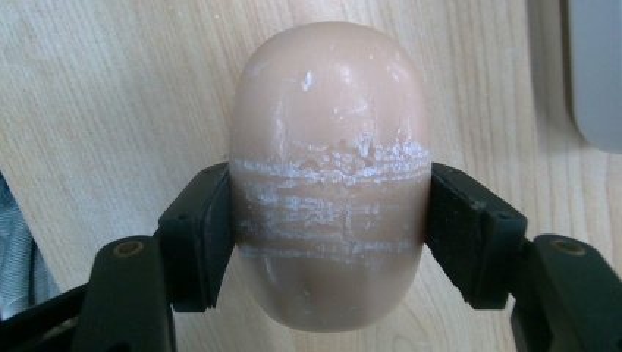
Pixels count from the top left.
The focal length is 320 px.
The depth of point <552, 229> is 0.146 metres.
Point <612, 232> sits 0.149 metres from the camera.
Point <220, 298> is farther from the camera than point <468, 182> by 0.051 metres.
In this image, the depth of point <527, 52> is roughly 0.130 metres.
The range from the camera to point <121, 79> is 0.114 metres.
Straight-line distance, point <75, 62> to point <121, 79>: 0.016 metres.
